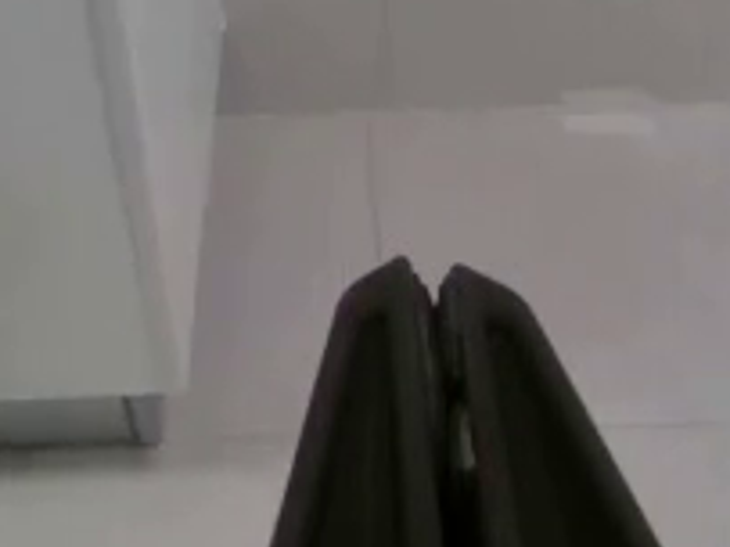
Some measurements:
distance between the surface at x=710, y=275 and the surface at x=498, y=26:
14.8 inches
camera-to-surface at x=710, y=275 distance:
41.4 inches
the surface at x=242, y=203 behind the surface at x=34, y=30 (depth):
19.5 inches
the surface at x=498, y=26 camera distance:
49.8 inches
